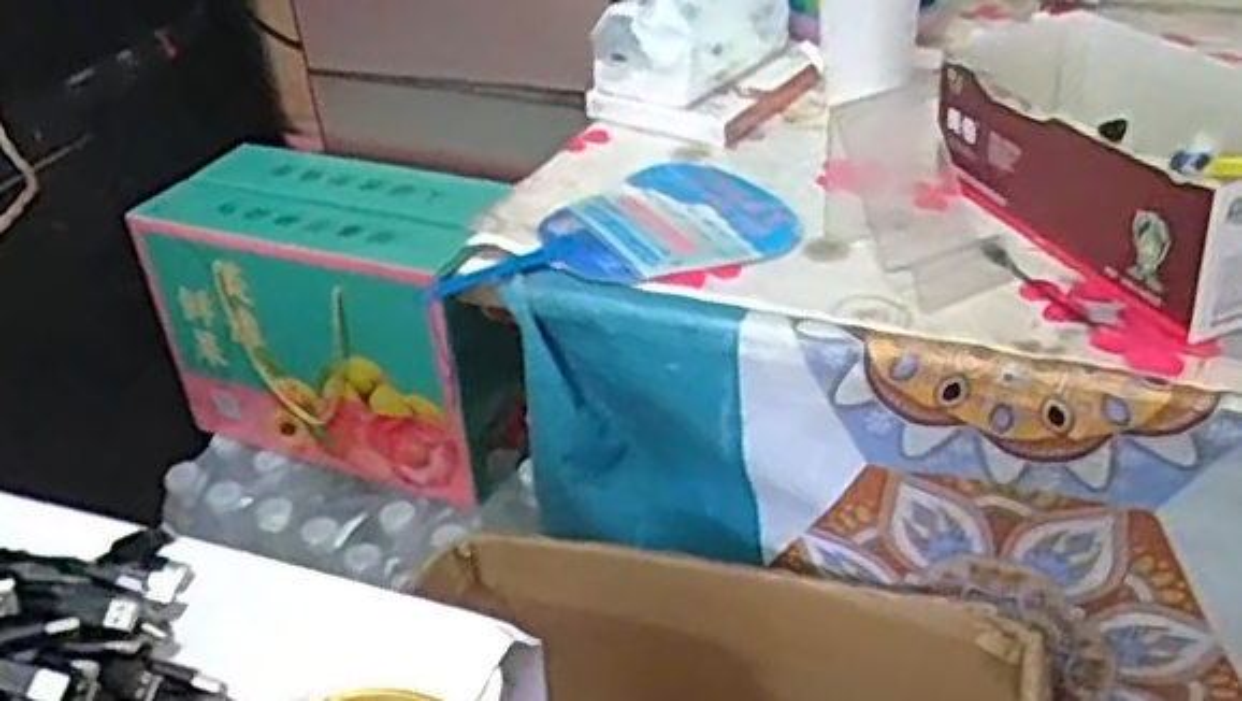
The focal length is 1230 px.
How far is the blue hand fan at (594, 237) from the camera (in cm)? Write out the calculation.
Edges: (430, 293), (802, 225)
Physical size ≈ 25.7 cm
Apparent size = √((802 − 430)² + (293 − 225)²) = 378 px
Distance from the camera = focal length × physical size / apparent size = 1230 × 25.7 / 378 = 83.6 cm
